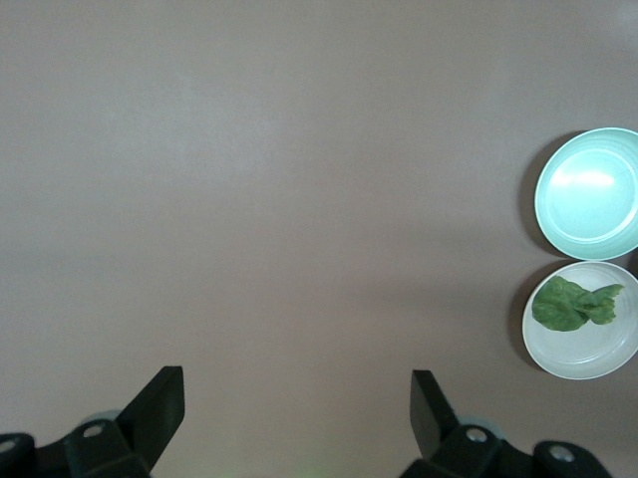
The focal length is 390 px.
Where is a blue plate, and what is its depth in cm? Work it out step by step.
Position in the image: (585, 203)
Edge pixels: (586, 132), (586, 259)
Size in the image = 259 − 132 = 127 px
Physical size ≈ 19.2 cm
Depth = focal length × physical size / size in the image = 390 × 19.2 / 127 = 59.0 cm
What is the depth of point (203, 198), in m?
0.606
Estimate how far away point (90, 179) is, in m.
0.603
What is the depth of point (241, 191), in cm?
60.3
